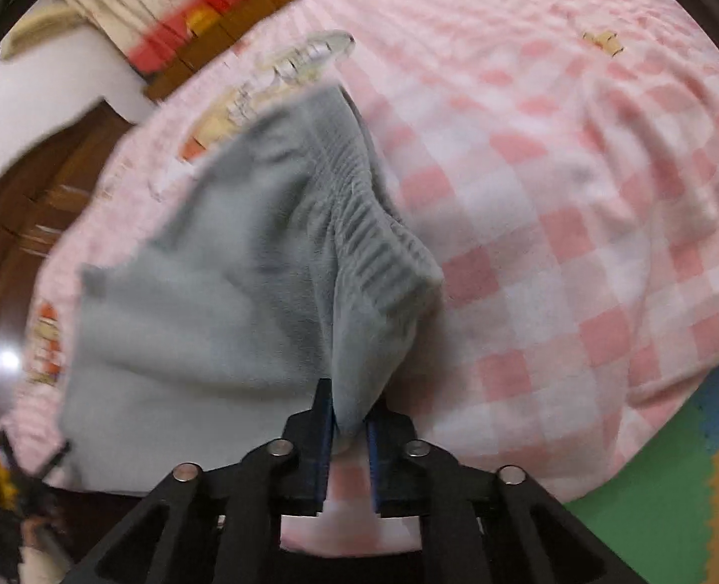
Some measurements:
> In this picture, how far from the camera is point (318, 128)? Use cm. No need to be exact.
12 centimeters
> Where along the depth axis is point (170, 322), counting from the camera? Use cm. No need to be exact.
16 centimeters
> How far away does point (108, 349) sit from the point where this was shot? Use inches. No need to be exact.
8 inches
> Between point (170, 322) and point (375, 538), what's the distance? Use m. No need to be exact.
0.16 meters
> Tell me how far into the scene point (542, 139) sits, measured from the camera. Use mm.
84 millimeters
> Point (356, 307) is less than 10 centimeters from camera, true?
Yes
